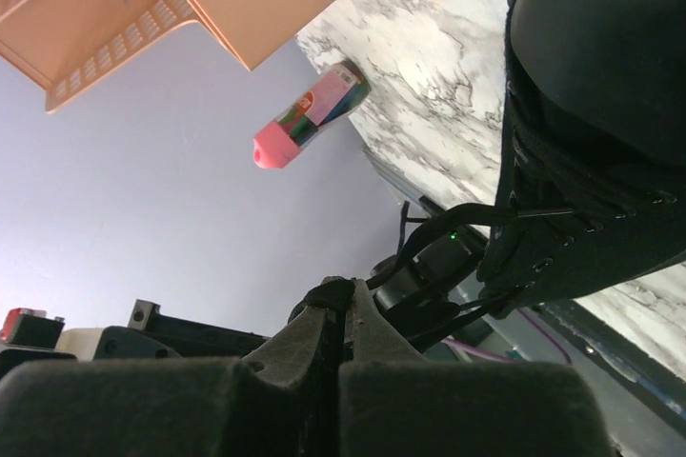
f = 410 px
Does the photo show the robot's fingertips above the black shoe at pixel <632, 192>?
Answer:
no
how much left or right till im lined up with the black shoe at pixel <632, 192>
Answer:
7.5cm right
